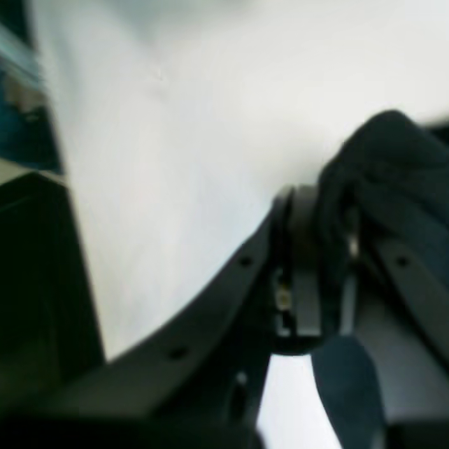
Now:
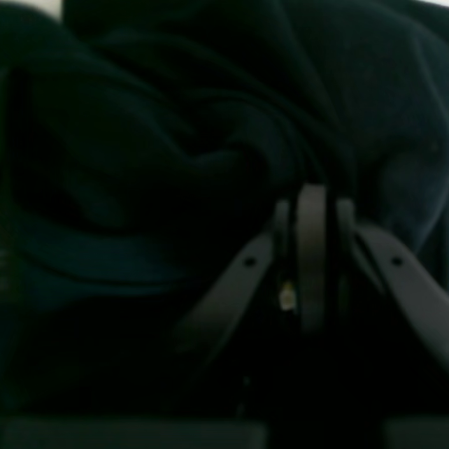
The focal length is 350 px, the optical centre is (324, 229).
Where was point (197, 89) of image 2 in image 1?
out of view
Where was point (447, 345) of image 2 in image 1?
on the gripper
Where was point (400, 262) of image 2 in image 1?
on the gripper
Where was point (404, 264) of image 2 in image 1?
on the gripper
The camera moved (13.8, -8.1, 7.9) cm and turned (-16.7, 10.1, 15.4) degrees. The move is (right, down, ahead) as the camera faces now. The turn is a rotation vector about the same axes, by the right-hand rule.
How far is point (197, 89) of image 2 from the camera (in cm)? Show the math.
In image 1: out of view, so can't triangulate
Depth by eye: about 11.5 cm
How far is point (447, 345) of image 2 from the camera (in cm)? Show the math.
In image 1: it moves with the camera, so can't triangulate
Depth by eye: about 5.8 cm
